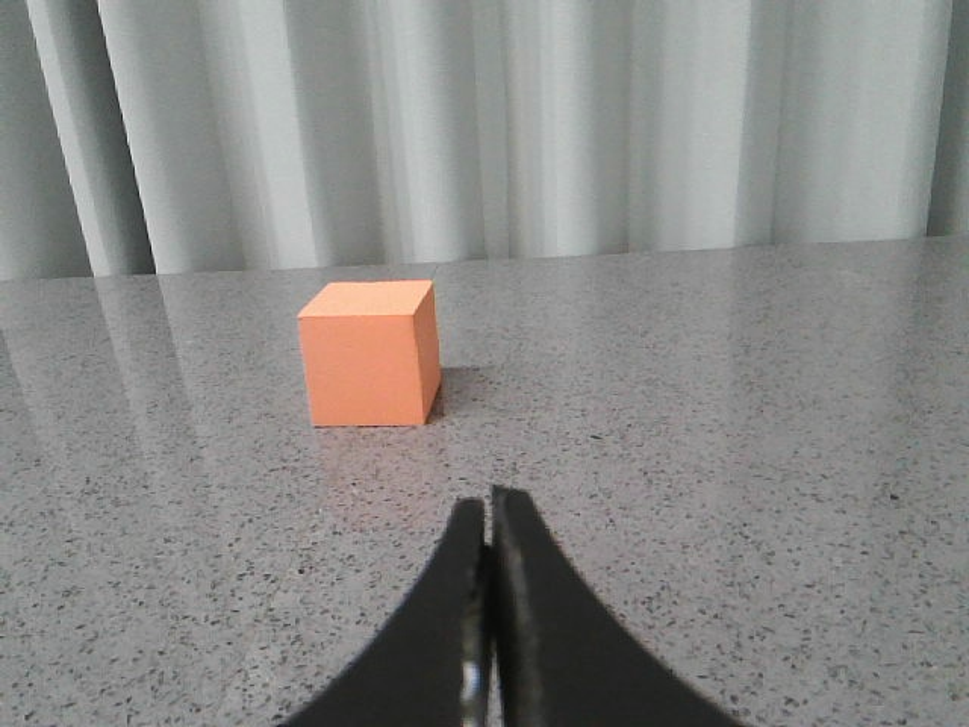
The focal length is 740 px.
**Question:** What is the separation between the fingertips and the orange cube seen at (x=368, y=333)?
**Answer:** 26.6cm.

